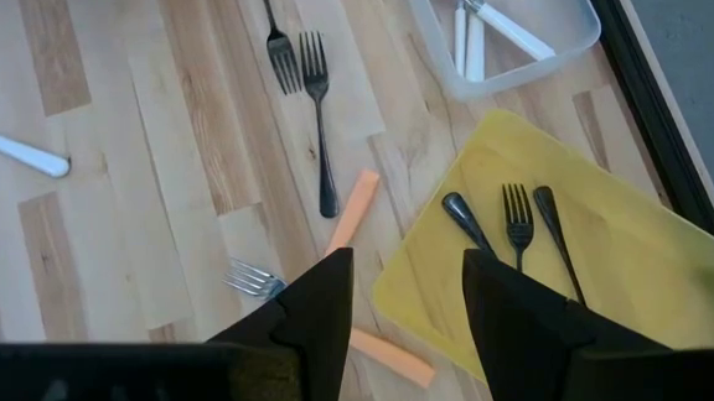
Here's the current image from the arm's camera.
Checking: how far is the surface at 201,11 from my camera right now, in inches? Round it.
16 inches
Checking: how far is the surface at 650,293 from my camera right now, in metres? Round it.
0.34 metres
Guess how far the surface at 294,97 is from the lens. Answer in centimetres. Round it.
38 centimetres
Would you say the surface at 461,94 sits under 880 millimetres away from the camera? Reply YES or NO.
YES
